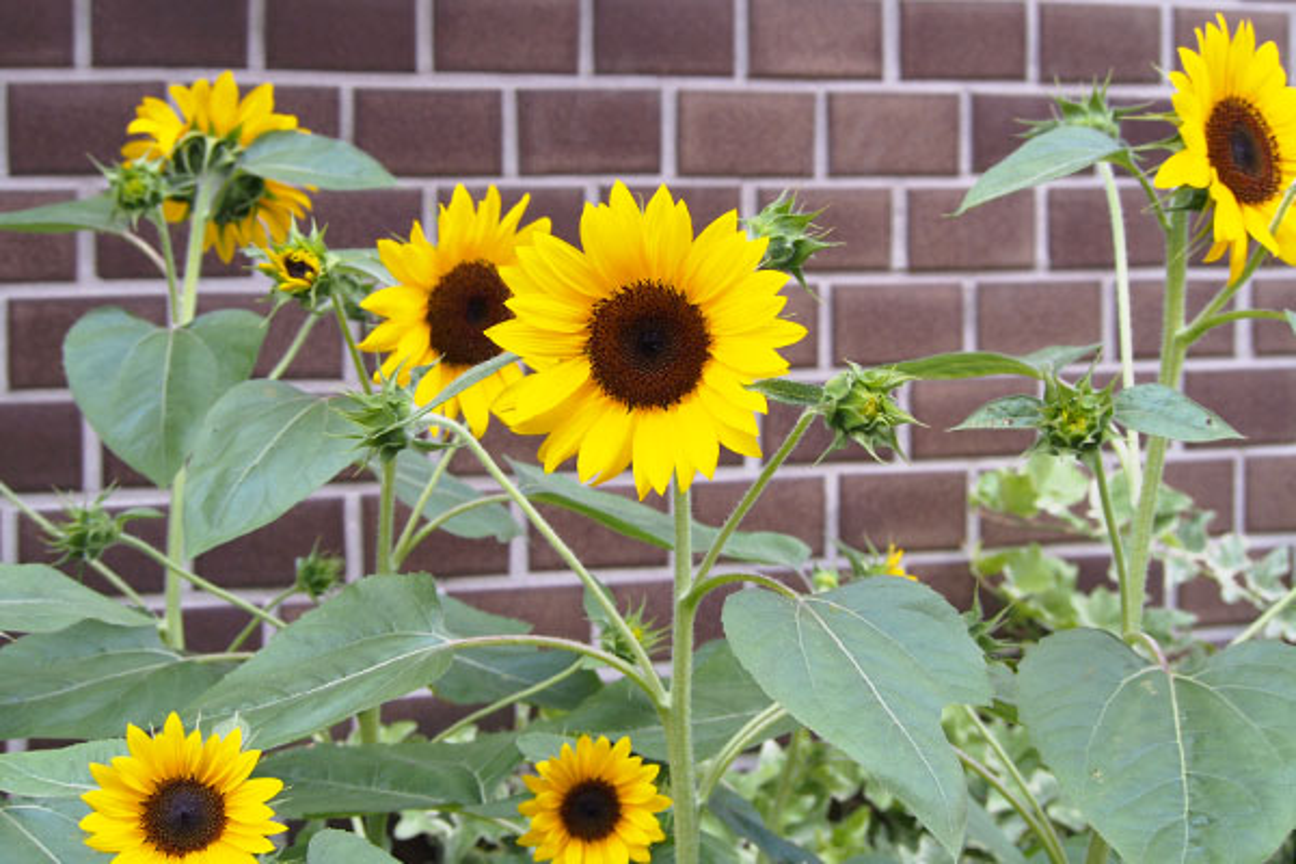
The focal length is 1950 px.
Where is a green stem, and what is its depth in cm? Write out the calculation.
Location: (1113, 538)
Endpoints: (1094, 450), (1130, 631)
Size in pixels = √((1130 − 1094)² + (631 − 450)²) = 185 px
Actual size ≈ 8.6 cm
Distance from the camera = focal length × actual size ÷ size in pixels = 1950 × 8.6 ÷ 185 = 90.6 cm
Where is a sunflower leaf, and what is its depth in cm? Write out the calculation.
Location: (871, 681)
Endpoints: (744, 590), (966, 789)
Size in pixels = √((966 − 744)² + (789 − 590)²) = 298 px
Actual size ≈ 12.2 cm
Distance from the camera = focal length × actual size ÷ size in pixels = 1950 × 12.2 ÷ 298 = 79.8 cm
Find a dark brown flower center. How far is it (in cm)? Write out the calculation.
Location: (646, 346)
Endpoints: (633, 284), (662, 407)
Size in pixels = √((662 − 633)² + (407 − 284)²) = 126 px
Actual size ≈ 5.5 cm
Distance from the camera = focal length × actual size ÷ size in pixels = 1950 × 5.5 ÷ 126 = 85.1 cm
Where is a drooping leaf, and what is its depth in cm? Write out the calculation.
Location: (653, 519)
Endpoints: (519, 482), (804, 562)
Size in pixels = √((804 − 519)² + (562 − 482)²) = 296 px
Actual size ≈ 16.0 cm
Distance from the camera = focal length × actual size ÷ size in pixels = 1950 × 16.0 ÷ 296 = 105.4 cm
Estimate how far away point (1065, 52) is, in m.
1.483
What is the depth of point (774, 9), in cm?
141.5
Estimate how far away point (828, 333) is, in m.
1.452
